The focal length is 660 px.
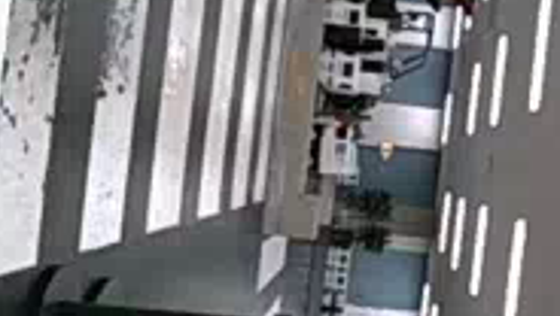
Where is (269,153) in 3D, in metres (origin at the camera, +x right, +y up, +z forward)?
(-0.084, 0.047, 7.099)

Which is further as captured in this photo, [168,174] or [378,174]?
[378,174]

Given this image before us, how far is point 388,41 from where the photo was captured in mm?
10047

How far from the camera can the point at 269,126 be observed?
6.84m

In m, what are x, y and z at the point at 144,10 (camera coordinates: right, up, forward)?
(-0.586, 0.660, 3.109)

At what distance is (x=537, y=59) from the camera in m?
6.41

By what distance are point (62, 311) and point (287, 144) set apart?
5067 mm

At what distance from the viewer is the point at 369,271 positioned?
10798mm

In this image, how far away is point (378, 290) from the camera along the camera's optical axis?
10.75m

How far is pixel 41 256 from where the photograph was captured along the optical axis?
2.47 m

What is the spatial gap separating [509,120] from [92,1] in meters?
5.81

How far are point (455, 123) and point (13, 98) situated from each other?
8.82 m

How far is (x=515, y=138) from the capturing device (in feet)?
23.05

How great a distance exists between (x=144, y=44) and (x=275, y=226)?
459.4 cm

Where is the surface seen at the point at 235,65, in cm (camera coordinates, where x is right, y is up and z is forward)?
(-29.9, 67.9, 497.1)

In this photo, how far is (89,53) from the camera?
8.709ft

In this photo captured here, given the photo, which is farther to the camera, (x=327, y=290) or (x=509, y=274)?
(x=327, y=290)

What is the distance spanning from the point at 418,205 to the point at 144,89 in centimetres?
808.9

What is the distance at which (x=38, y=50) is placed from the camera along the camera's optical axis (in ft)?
7.50

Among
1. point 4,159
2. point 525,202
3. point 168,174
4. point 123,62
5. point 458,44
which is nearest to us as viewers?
point 4,159

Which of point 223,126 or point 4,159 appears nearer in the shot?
point 4,159

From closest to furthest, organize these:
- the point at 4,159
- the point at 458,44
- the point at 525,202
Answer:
1. the point at 4,159
2. the point at 525,202
3. the point at 458,44

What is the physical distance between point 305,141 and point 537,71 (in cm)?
270.6
